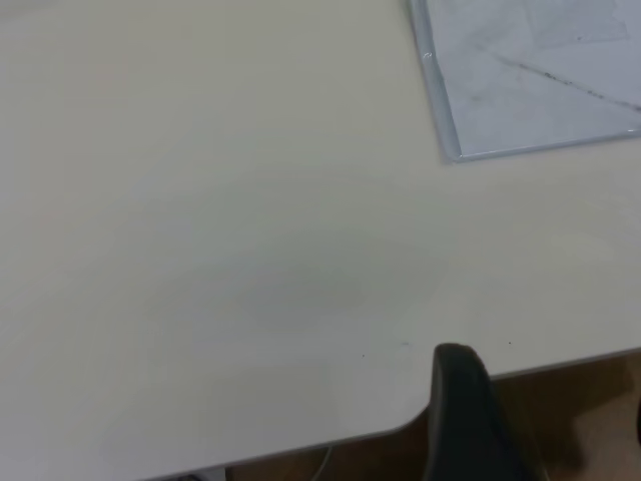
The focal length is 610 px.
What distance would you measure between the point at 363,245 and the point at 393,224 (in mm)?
32

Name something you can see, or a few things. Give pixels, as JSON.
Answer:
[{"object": "brown floor", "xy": [572, 401]}]

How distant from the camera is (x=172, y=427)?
45.7 cm

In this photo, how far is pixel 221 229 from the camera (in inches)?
20.60

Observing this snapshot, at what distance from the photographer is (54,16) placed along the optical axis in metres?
0.619

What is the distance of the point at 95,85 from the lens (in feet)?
1.916

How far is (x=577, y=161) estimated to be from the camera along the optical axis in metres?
0.550

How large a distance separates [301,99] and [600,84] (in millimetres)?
280

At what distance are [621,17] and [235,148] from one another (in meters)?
0.405

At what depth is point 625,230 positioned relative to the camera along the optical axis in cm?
52.3

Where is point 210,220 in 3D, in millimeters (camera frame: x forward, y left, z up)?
(527, 100, 23)

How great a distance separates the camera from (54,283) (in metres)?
0.504

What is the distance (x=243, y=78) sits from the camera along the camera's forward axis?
58.8cm

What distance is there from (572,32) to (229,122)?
345mm

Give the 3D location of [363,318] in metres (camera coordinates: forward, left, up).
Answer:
(0.491, -0.029, -0.057)
